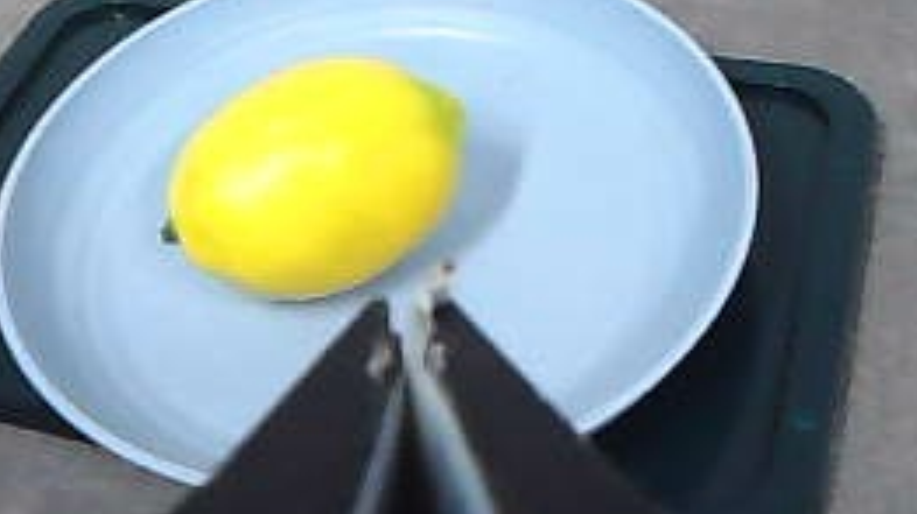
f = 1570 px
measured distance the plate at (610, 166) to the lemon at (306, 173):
95 millimeters.
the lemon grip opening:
63 millimeters.
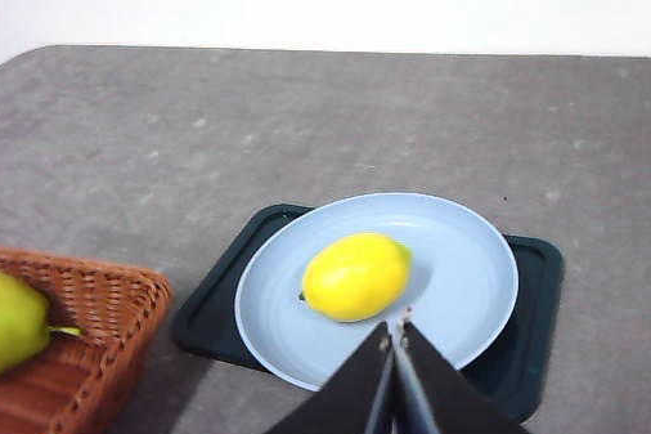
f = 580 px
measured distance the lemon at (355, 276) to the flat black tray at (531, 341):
126 millimeters.
